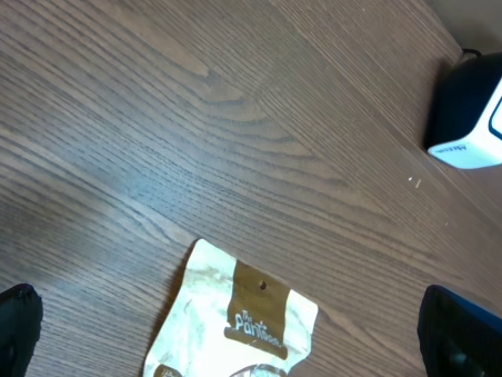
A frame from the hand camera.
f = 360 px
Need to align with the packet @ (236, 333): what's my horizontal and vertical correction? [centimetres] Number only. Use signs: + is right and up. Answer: 0.9, -17.3
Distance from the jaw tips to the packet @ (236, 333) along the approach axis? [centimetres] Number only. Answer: 14.0
